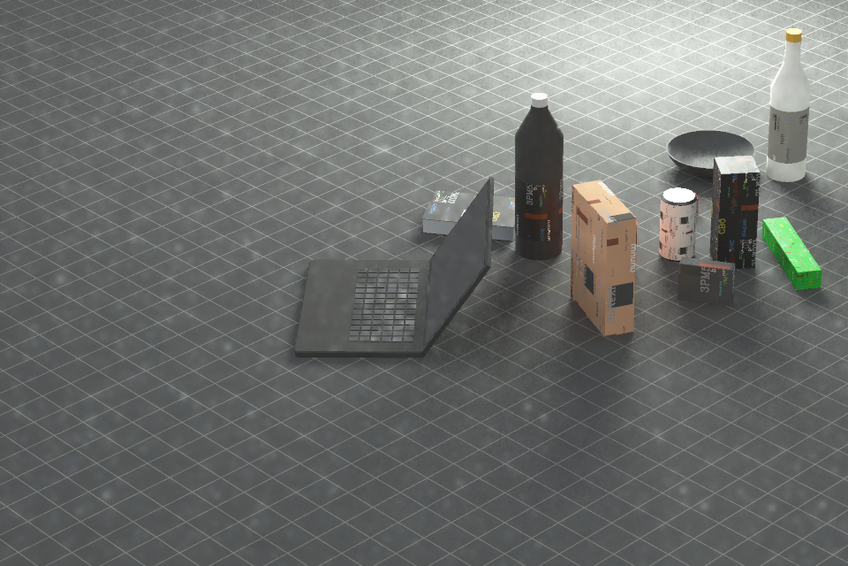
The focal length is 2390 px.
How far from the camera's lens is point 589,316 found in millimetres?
4212

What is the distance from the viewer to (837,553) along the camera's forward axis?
11.770ft

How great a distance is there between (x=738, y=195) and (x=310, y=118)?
106.4 centimetres

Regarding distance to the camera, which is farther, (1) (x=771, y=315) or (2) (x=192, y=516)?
(1) (x=771, y=315)

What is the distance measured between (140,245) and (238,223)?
0.197m

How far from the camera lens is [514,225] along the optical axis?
448.0 centimetres

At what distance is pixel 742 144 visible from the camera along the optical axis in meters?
4.752

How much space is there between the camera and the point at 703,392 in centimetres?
399.5

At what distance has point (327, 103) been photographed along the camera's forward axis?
5034 millimetres

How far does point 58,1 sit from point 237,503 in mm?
2152

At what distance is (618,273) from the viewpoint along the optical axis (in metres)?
4.107

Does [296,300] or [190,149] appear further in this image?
[190,149]

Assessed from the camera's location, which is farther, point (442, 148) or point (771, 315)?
point (442, 148)

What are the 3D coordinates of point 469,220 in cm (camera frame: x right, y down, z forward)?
(8.1, -11.1, 427.7)

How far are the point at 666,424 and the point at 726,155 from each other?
3.288 ft

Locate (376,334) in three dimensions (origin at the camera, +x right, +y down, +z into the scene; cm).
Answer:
(-8.2, 9.0, 415.7)

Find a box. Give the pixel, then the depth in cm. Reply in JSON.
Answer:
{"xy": [735, 210], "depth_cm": 430.7}

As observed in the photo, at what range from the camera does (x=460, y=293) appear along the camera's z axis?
407.3 centimetres
